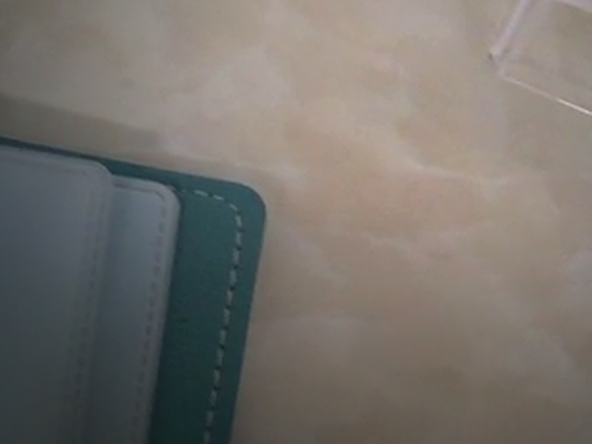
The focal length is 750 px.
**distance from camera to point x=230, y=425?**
112 mm

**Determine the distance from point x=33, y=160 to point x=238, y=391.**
44 mm

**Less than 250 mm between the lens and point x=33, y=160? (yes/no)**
yes

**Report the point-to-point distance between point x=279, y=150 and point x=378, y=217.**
20 mm

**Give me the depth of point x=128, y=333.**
107 mm

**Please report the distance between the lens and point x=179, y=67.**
117 mm

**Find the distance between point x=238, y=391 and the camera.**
113 mm

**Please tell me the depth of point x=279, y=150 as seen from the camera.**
120 mm

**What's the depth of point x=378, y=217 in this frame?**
124 mm

